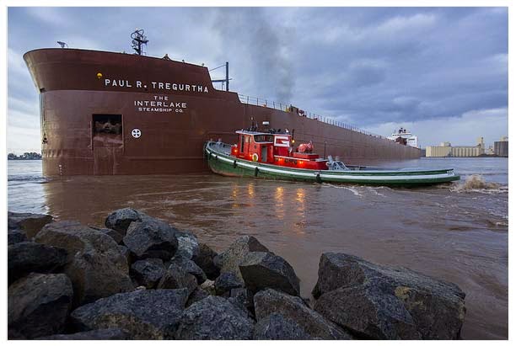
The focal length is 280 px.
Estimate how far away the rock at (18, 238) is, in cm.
244.9
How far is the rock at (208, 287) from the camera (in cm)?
281.8
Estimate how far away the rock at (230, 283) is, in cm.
280.9
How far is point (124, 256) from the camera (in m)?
2.854
